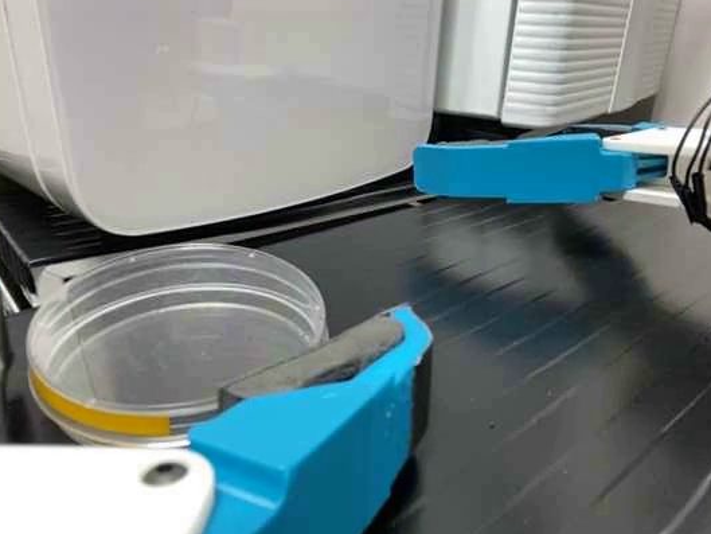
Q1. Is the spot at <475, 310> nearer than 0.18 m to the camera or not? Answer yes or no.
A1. No

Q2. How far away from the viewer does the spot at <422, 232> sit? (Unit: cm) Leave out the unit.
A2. 35.4

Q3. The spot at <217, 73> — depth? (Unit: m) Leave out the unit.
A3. 0.297

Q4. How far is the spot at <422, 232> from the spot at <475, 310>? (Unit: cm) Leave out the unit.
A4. 9.6

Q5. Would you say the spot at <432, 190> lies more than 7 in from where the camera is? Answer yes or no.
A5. Yes

